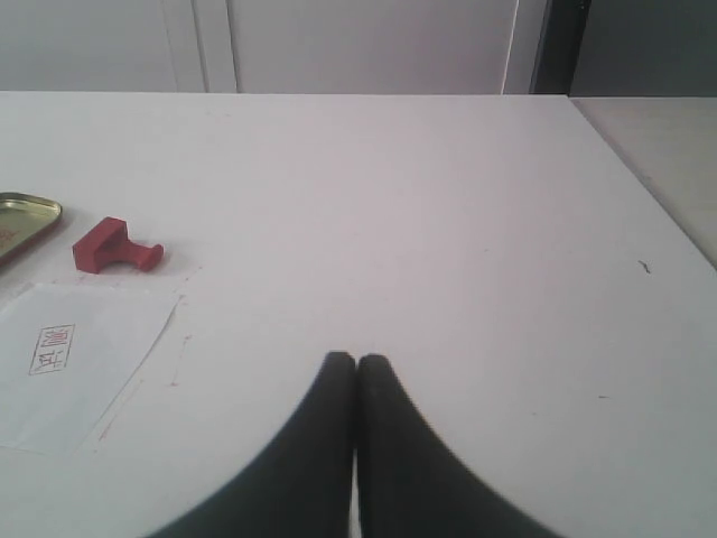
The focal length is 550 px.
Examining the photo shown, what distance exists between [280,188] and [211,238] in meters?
0.09

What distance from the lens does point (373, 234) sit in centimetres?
44.6

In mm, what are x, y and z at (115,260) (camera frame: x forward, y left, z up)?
(421, 183, -12)

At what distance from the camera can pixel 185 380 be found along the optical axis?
1.085 feet

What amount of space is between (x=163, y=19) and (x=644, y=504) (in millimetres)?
827

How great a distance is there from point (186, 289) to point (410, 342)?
0.549 ft

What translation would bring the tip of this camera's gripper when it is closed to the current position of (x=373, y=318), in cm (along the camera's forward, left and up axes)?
(24.7, -1.1, -1.8)

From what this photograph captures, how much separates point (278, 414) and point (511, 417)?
0.417 feet

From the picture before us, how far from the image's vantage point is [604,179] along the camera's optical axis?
0.51m

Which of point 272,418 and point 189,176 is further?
point 189,176

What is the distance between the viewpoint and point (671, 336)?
347 millimetres

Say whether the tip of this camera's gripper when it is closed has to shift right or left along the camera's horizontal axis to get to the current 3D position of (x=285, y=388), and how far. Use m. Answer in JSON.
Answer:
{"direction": "left", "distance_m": 0.041}

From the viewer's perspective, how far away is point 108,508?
0.879 feet

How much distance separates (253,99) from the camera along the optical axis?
27.13 inches

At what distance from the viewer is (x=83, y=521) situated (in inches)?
10.34

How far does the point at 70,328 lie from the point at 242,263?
0.401 ft

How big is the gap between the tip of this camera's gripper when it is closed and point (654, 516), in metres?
0.21

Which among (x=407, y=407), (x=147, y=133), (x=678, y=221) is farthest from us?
(x=147, y=133)

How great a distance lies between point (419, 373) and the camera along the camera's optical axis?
327mm

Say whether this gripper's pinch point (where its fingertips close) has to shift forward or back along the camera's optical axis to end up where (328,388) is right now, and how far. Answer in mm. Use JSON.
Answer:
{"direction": "back", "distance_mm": 23}

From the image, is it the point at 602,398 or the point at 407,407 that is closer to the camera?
the point at 407,407

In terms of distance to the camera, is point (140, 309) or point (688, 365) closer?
point (688, 365)

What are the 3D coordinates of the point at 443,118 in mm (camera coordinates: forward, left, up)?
(632, -98, 144)

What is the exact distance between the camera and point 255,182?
521 mm

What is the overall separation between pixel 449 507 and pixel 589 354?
30.7 cm

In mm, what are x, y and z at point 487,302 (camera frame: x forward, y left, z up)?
(377, -89, -39)

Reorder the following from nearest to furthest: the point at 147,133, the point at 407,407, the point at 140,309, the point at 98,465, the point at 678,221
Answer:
the point at 407,407, the point at 98,465, the point at 140,309, the point at 678,221, the point at 147,133
